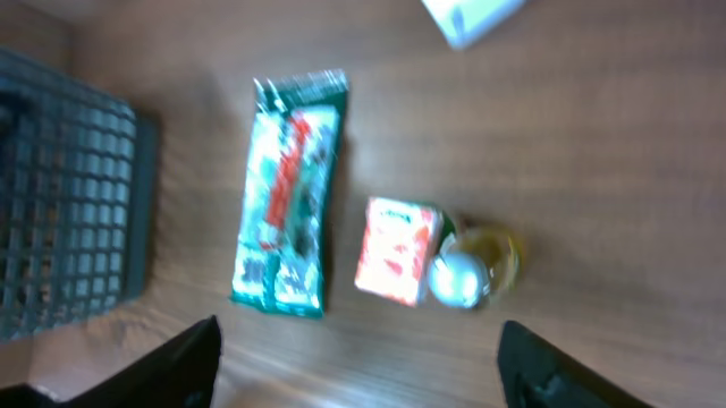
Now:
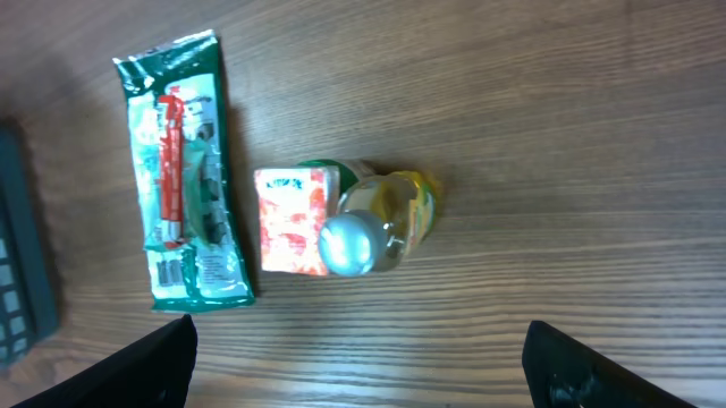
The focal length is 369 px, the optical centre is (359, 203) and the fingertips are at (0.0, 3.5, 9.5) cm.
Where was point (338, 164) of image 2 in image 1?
[442, 209]
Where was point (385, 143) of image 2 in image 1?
[480, 199]
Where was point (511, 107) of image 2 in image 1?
[609, 194]
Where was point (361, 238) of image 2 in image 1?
[469, 276]
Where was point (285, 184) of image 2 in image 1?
[396, 216]
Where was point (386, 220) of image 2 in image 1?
[488, 266]
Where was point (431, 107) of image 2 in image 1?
[532, 177]
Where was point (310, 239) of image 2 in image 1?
[406, 270]
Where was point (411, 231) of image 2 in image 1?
[503, 283]
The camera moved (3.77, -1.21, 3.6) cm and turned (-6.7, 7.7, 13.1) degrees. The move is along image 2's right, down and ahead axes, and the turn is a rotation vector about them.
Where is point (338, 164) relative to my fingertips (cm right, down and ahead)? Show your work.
Match in image 1: (442, 209)
Lens distortion: small
Without the rotation = (442, 209) rotated by (6.7, -7.7, -13.1) degrees = (386, 153)
Shift in x = 386 - 338 = 48 px
Pixels from centre = 386 - 359 = 27 px
Depth = (focal length * move right - pixels from centre * move ahead) / shift = (369 * 3.77 - 27 * 3.6) / 48 = (1391.13 - 97.2) / 48 = 1293.93 / 48 = 27.0 cm
Right of the camera = (x - centre x) * depth / focal length = (338 - 359) * 27.0 / 369 = -1.5 cm
Down from the camera = (y - centre y) * depth / focal length = (164 - 203) * 27.0 / 369 = -2.9 cm
Offset = (right, down, depth) - fingertips = (-1.5, -2.9, 27.0) - (0.0, 3.5, 9.5) = (-1.5, -6.4, 17.5) cm
Between the fingers? no
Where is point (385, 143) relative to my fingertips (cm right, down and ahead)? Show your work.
Match in image 1: (480, 199)
Lens distortion: small
Without the rotation = (480, 199) rotated by (6.7, -7.7, -13.1) degrees = (420, 135)
Shift in x = 420 - 385 = 35 px
Pixels from centre = 420 - 359 = 61 px
Depth = (focal length * move right - pixels from centre * move ahead) / shift = (369 * 3.77 - 61 * 3.6) / 35 = (1391.13 - 219.6) / 35 = 1171.53 / 35 = 33.5 cm
Right of the camera = (x - centre x) * depth / focal length = (385 - 359) * 33.5 / 369 = 2.4 cm
Down from the camera = (y - centre y) * depth / focal length = (143 - 203) * 33.5 / 369 = -5.4 cm
Offset = (right, down, depth) - fingertips = (2.4, -5.4, 33.5) - (0.0, 3.5, 9.5) = (2.4, -8.9, 24.0) cm
Between the fingers? no
